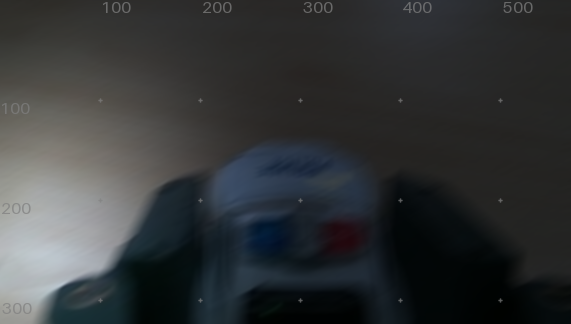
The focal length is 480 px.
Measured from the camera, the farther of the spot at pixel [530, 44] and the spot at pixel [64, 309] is the spot at pixel [530, 44].
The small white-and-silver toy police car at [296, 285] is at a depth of 2.8 inches.
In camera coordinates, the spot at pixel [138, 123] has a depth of 7.4 inches.
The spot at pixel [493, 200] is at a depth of 6.3 inches.
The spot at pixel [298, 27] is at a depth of 8.4 inches.
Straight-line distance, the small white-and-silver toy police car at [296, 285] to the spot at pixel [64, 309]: 1.3 inches.
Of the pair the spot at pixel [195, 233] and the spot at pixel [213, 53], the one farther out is the spot at pixel [213, 53].
